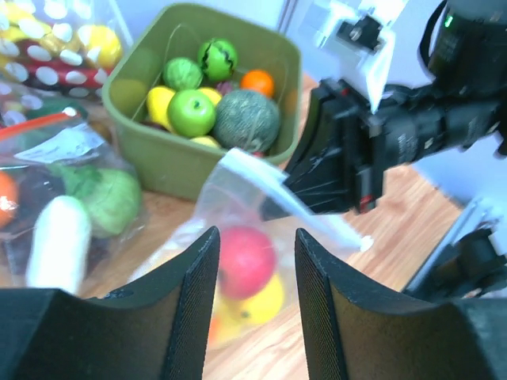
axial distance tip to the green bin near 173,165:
22.7 centimetres
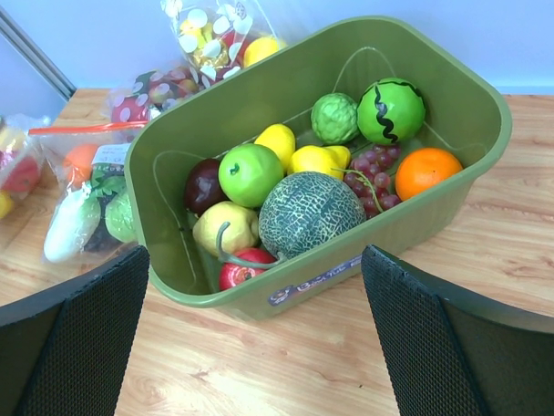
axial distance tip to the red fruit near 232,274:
12.0 centimetres
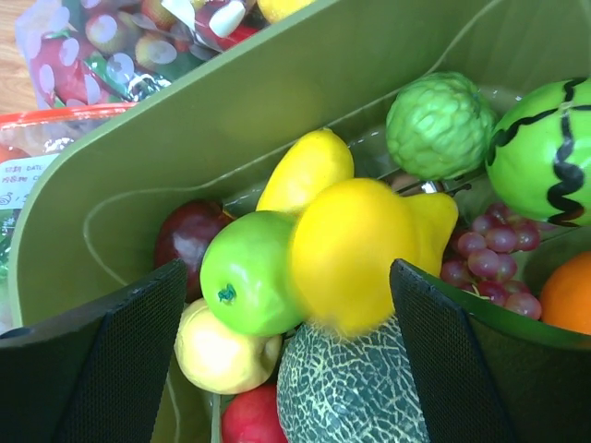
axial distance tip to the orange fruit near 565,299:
1.8 centimetres
